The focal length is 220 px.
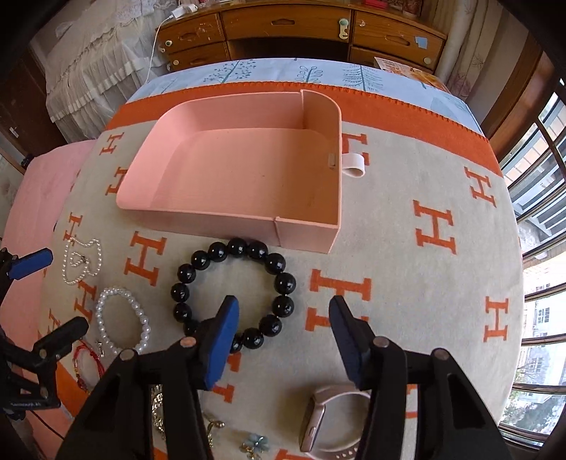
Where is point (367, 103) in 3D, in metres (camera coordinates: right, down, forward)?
(0.104, -0.174, 0.212)

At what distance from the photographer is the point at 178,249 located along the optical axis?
16.8 cm

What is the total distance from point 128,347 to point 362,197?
9.77 inches

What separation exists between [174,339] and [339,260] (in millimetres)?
143

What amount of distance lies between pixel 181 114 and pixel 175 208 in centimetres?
10.5

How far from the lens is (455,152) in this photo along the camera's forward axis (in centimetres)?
18.3

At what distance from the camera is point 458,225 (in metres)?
0.156

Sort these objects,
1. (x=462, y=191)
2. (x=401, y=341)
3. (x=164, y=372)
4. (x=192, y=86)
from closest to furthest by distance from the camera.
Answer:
(x=164, y=372) → (x=401, y=341) → (x=462, y=191) → (x=192, y=86)

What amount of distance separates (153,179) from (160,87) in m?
0.271

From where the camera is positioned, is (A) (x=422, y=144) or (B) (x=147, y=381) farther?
(A) (x=422, y=144)

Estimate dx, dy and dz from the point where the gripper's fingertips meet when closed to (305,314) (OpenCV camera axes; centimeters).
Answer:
(1.4, 1.3, 1.6)

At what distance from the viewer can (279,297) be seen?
14.3cm

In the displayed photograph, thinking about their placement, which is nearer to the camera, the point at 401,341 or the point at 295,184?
the point at 401,341

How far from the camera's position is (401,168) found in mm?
178

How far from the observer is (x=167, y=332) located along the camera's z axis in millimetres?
147

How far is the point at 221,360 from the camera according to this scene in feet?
0.250

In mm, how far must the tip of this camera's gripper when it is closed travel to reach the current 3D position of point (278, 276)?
22

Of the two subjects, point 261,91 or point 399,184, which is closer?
point 399,184

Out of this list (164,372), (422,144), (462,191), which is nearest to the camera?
(164,372)

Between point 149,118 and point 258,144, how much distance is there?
20.7 cm

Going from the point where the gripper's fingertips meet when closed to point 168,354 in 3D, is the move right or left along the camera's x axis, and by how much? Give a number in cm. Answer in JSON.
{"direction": "left", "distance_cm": 4.4}

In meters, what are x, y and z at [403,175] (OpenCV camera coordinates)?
(0.114, -0.065, 0.176)

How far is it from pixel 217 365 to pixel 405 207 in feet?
0.589

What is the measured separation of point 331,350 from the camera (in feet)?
0.445

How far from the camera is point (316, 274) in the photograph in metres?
0.154

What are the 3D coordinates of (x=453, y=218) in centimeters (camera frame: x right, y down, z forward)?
(16.1, -2.4, 15.8)

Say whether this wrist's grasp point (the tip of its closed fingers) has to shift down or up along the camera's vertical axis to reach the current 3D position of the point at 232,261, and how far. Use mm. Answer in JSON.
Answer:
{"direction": "up", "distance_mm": 23}
